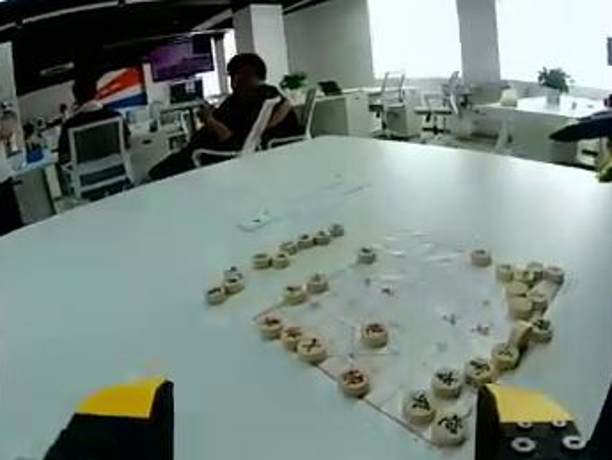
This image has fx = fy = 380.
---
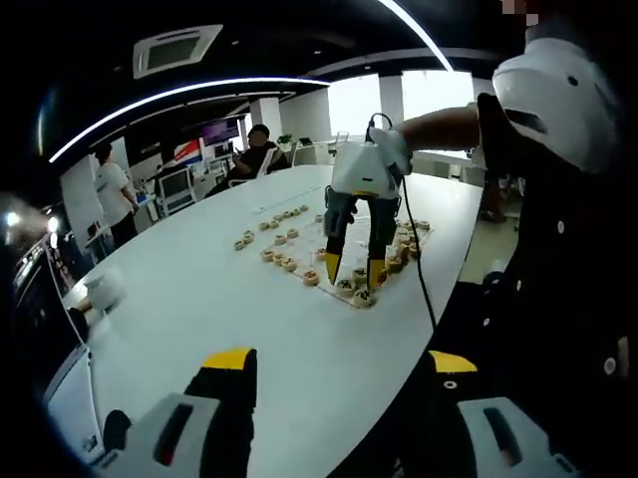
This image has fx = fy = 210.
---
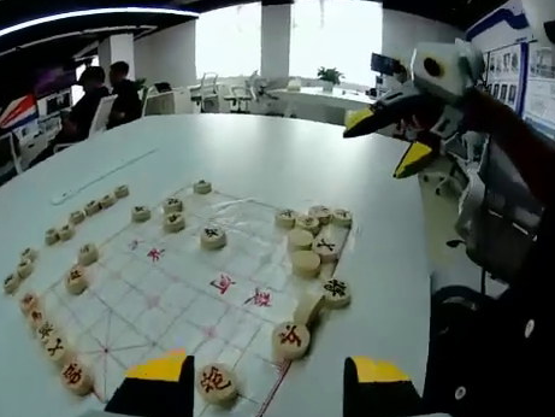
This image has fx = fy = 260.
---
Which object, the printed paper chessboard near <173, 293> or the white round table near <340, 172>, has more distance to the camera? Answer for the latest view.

The white round table.

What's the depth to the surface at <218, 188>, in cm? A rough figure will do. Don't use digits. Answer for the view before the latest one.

One hundred ninety-three centimetres.

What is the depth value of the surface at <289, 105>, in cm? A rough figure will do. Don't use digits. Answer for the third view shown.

Two hundred twenty-seven centimetres.

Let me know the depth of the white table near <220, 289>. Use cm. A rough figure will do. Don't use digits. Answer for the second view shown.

Thirty-three centimetres.

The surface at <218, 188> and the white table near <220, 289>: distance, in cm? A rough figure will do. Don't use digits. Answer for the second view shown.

Two hundred seven centimetres.

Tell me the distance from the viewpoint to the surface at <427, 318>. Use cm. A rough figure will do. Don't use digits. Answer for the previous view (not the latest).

Twenty-four centimetres.

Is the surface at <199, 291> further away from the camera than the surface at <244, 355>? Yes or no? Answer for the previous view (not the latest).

Yes.

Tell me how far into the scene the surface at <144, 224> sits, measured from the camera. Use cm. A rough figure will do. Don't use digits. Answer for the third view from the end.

Seventy-five centimetres.

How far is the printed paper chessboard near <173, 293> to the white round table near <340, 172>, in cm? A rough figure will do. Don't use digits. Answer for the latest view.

Thirty-four centimetres.

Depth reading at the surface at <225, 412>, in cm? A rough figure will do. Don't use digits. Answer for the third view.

Eleven centimetres.

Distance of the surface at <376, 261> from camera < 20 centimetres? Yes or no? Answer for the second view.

No.

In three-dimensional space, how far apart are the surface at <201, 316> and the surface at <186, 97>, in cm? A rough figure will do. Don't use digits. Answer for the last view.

Four hundred twenty-four centimetres.

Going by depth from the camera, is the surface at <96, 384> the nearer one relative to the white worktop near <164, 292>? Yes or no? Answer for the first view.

Yes.

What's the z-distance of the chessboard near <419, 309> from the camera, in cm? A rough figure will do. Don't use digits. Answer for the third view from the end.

Thirty-nine centimetres.

